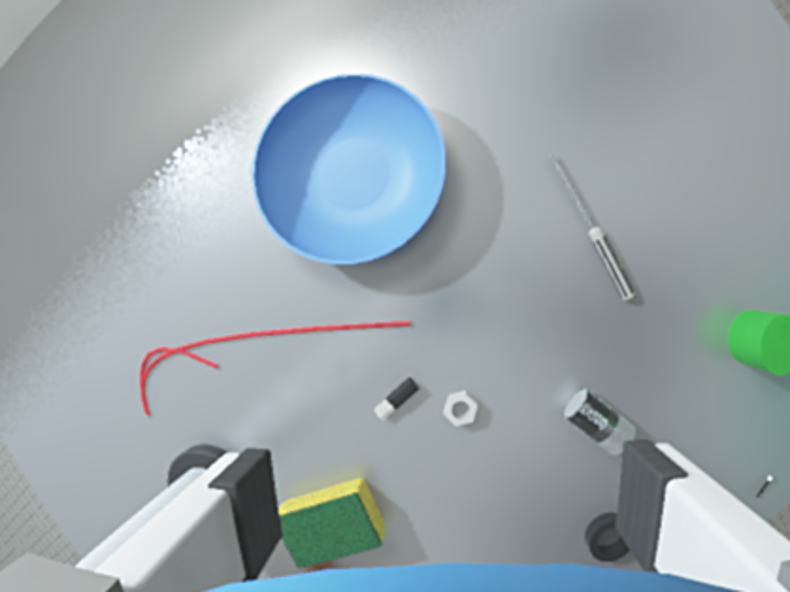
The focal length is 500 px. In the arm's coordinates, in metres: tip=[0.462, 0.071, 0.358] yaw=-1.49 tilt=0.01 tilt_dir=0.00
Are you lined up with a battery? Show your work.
Battery: at (598, 421)
Where the gripper would land: (444, 340)
Offset right in the picture ≈ 0.131 m
Offset up in the picture ≈ -0.070 m
Picture right, in the arm's axes = (cos(yaw), sin(yaw)) = (cos(-1.49), sin(-1.49)) = (0.081, -0.997)
Picture up, in the arm's axes = (-sin(yaw), cos(yaw)) = (0.997, 0.081)
Move = offset right × picture right + offset up × picture up = 0.131 × (0.081, -0.997) + (-0.070) × (0.997, 0.081) = (-0.059, -0.136) m
Goal = tip + move = (0.462, 0.071) + (-0.059, -0.136) = (0.403, -0.065) m
Length of the move = √((-0.059)² + (-0.136)²) = 0.148 m
Lined up (within 0.02 m)? 0.148 ≥ 0.02, so no
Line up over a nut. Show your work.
Nut: at (460, 417)
Where the gripper would land: (444, 340)
Offset right in the picture ≈ 0.013 m
Offset up in the picture ≈ -0.068 m
Picture right, in the arm's axes = (cos(yaw), sin(yaw)) = (cos(-1.49), sin(-1.49)) = (0.081, -0.997)
Picture up, in the arm's axes = (-sin(yaw), cos(yaw)) = (0.997, 0.081)
Move = offset right × picture right + offset up × picture up = 0.013 × (0.081, -0.997) + (-0.068) × (0.997, 0.081) = (-0.067, -0.018) m
Goal = tip + move = (0.462, 0.071) + (-0.067, -0.018) = (0.395, 0.053) m
Length of the move = √((-0.067)² + (-0.018)²) = 0.069 m
Lined up to begin with (within 0.02 m)? 0.069 ≥ 0.02, so no
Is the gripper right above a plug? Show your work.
Plug: at (396, 398)
Where the gripper would land: (444, 340)
Offset right in the picture ≈ -0.042 m
Offset up in the picture ≈ -0.049 m
Picture right, in the arm's axes = (cos(yaw), sin(yaw)) = (cos(-1.49), sin(-1.49)) = (0.081, -0.997)
Picture up, in the arm's axes = (-sin(yaw), cos(yaw)) = (0.997, 0.081)
Move = offset right × picture right + offset up × picture up = -0.042 × (0.081, -0.997) + (-0.049) × (0.997, 0.081) = (-0.052, 0.038) m
Goal = tip + move = (0.462, 0.071) + (-0.052, 0.038) = (0.410, 0.109) m
Length of the move = √((-0.052)² + 0.038²) = 0.064 m
Lined up (within 0.02 m)? 0.064 ≥ 0.02, so no
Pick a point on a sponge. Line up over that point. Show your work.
Sponge: at (330, 523)
Where the gripper would land: (444, 340)
Offset right in the picture ≈ -0.105 m
Offset up in the picture ≈ -0.157 m
Picture right, in the arm's axes = (cos(yaw), sin(yaw)) = (cos(-1.49), sin(-1.49)) = (0.081, -0.997)
Picture up, in the arm's axes = (-sin(yaw), cos(yaw)) = (0.997, 0.081)
Move = offset right × picture right + offset up × picture up = -0.105 × (0.081, -0.997) + (-0.157) × (0.997, 0.081) = (-0.165, 0.092) m
Goal = tip + move = (0.462, 0.071) + (-0.165, 0.092) = (0.297, 0.163) m
Length of the move = √((-0.165)² + 0.092²) = 0.189 m
Lined up to begin with (within 0.02 m)? 0.189 ≥ 0.02, so no
